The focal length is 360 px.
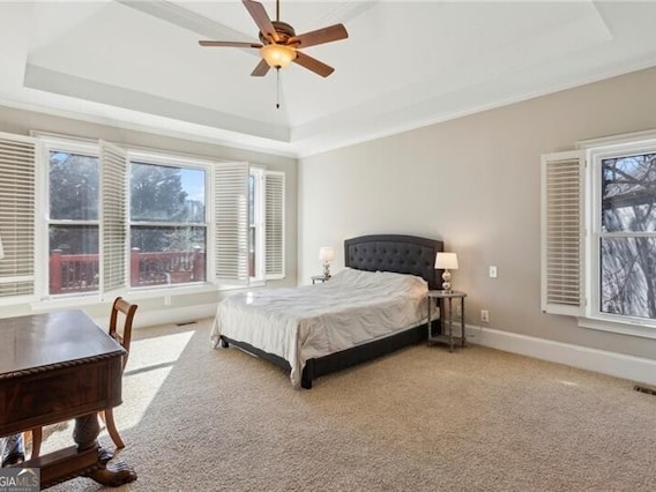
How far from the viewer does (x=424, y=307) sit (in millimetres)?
4326

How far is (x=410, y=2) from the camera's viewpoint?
3.37 meters

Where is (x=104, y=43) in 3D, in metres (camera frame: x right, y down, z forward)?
(-2.34, -2.13, 3.84)

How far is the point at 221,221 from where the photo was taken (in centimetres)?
584

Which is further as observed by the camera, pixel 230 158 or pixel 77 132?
pixel 230 158

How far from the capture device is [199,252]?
5.86m

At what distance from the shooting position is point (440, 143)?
15.2 ft

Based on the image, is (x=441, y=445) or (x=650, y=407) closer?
(x=441, y=445)

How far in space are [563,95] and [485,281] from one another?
212cm

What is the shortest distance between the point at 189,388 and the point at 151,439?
2.53 feet

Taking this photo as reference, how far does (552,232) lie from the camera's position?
11.9 feet

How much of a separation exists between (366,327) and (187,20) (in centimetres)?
362

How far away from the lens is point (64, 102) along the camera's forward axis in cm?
417

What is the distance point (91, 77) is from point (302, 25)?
2.44 meters

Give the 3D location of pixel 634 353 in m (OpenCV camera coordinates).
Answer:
(2.82, 0.99, 3.22)

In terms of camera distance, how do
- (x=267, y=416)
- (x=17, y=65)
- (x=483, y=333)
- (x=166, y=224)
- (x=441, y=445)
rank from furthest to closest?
1. (x=166, y=224)
2. (x=483, y=333)
3. (x=17, y=65)
4. (x=267, y=416)
5. (x=441, y=445)

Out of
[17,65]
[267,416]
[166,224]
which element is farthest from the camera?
[166,224]

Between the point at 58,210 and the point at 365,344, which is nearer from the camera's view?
the point at 365,344

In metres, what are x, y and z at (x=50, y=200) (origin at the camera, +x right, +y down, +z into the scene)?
(-3.37, -0.55, 4.46)

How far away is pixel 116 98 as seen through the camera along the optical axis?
4279 mm

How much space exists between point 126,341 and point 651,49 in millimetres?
4636

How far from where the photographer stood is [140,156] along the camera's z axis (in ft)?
17.0

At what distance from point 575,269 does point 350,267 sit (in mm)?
3014
